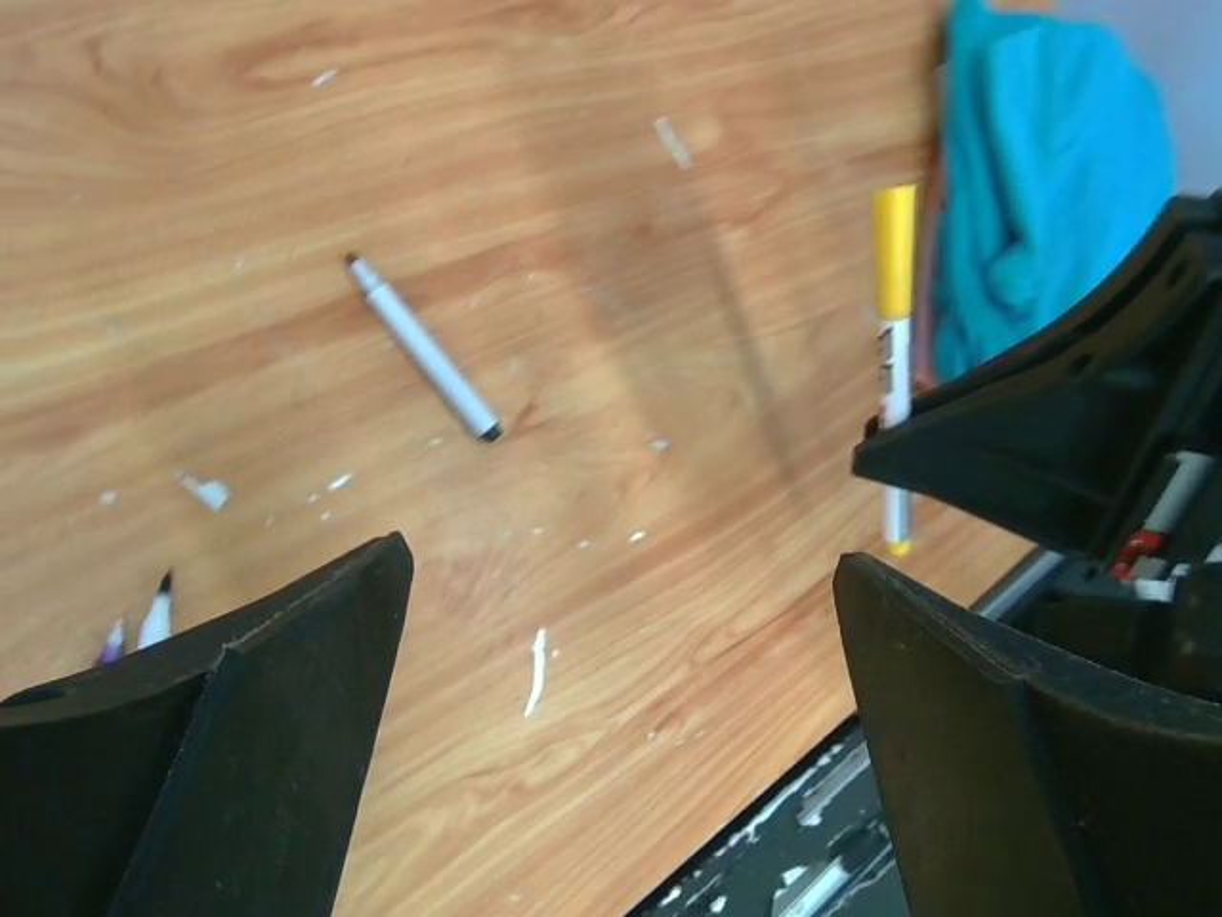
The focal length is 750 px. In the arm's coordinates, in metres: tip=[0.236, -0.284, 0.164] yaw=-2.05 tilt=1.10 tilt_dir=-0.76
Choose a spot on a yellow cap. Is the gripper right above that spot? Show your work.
Yellow cap: at (892, 201)
Going straight down, the gripper lands at: (430, 566)
Error right in the image ≈ 0.093 m
Error up in the image ≈ 0.108 m
Image right, in the arm's axes = (cos(yaw), sin(yaw)) = (cos(-2.05), sin(-2.05)) = (-0.461, -0.887)
Image up, in the arm's axes = (-sin(yaw), cos(yaw)) = (0.887, -0.461)
Move = error right × image right + error up × image up = 0.093 × (-0.461, -0.887) + 0.108 × (0.887, -0.461) = (0.053, -0.132) m
Goal = tip + move = (0.236, -0.284) + (0.053, -0.132) = (0.289, -0.416) m
Distance to move = √(0.053² + (-0.132)²) = 0.142 m
Lined up (within 0.02 m)? 0.142 ≥ 0.02, so no
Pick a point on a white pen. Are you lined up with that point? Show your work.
White pen: at (388, 304)
Going straight down, the gripper lands at: (430, 566)
Error right in the image ≈ -0.025 m
Error up in the image ≈ 0.095 m
Image right, in the arm's axes = (cos(yaw), sin(yaw)) = (cos(-2.05), sin(-2.05)) = (-0.461, -0.887)
Image up, in the arm's axes = (-sin(yaw), cos(yaw)) = (0.887, -0.461)
Move = error right × image right + error up × image up = -0.025 × (-0.461, -0.887) + 0.095 × (0.887, -0.461) = (0.096, -0.022) m
Goal = tip + move = (0.236, -0.284) + (0.096, -0.022) = (0.332, -0.306) m
Distance to move = √(0.096² + (-0.022)²) = 0.098 m
Lined up (within 0.02 m)? 0.098 ≥ 0.02, so no
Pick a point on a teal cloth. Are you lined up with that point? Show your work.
Teal cloth: at (1054, 134)
Going straight down, the gripper lands at: (430, 566)
Error right in the image ≈ 0.345 m
Error up in the image ≈ 0.267 m
Image right, in the arm's axes = (cos(yaw), sin(yaw)) = (cos(-2.05), sin(-2.05)) = (-0.461, -0.887)
Image up, in the arm's axes = (-sin(yaw), cos(yaw)) = (0.887, -0.461)
Move = error right × image right + error up × image up = 0.345 × (-0.461, -0.887) + 0.267 × (0.887, -0.461) = (0.078, -0.429) m
Goal = tip + move = (0.236, -0.284) + (0.078, -0.429) = (0.314, -0.713) m
Distance to move = √(0.078² + (-0.429)²) = 0.436 m
Lined up (within 0.02 m)? 0.436 ≥ 0.02, so no
